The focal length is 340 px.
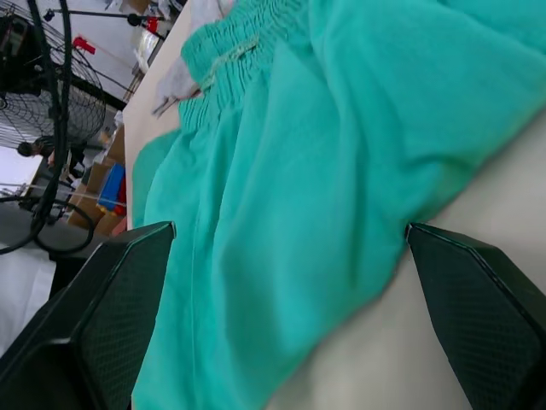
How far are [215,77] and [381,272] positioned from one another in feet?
0.61

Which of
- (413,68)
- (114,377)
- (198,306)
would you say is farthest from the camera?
(198,306)

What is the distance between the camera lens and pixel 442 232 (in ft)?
0.27

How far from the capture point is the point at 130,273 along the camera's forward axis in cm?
7.0

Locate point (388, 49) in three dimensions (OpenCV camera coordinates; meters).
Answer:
(0.035, -0.047, 0.101)

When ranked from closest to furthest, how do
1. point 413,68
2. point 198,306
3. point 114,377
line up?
point 114,377
point 413,68
point 198,306

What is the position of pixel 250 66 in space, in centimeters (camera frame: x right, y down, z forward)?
(-1.3, -8.0, 19.6)

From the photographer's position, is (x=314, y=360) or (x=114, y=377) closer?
(x=114, y=377)

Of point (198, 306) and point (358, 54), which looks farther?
point (198, 306)

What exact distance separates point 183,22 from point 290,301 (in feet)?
1.42

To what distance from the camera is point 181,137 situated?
0.765ft

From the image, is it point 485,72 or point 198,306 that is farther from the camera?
point 198,306

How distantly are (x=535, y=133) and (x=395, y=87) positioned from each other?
38mm

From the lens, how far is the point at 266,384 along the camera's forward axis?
0.10 m

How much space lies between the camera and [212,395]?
122mm

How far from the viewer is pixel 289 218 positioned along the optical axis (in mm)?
111

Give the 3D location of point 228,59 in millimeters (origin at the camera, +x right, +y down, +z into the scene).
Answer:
(-29, -96, 223)

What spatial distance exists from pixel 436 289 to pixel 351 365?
0.04 metres

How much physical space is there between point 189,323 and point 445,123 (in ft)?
0.42

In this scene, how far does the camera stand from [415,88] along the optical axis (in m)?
0.09

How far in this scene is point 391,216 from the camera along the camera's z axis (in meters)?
0.10

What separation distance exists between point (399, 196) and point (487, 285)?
0.119ft

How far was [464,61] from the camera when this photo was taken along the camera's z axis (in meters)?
0.09
